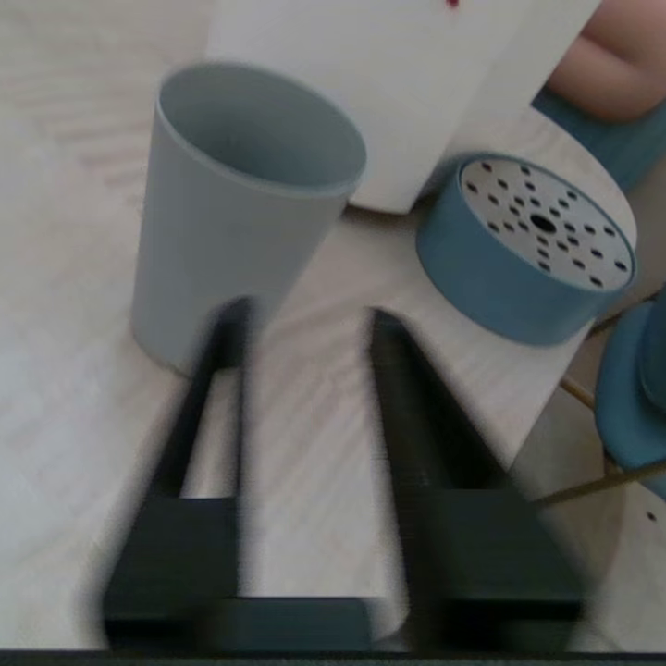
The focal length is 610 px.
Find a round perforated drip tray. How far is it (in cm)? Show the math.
Location: (541, 218)
Edge pixels: (464, 167), (630, 278)
Apparent size = √((630 - 464)² + (278 - 167)²) = 200 px
Physical size ≈ 12.0 cm
Distance = focal length · physical size / apparent size = 610 · 12.0 / 200 = 36.6 cm
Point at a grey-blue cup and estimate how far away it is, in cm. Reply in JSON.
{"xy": [257, 149], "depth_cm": 26.1}
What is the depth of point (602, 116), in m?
1.189
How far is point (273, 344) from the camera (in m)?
0.315
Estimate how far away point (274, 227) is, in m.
0.207
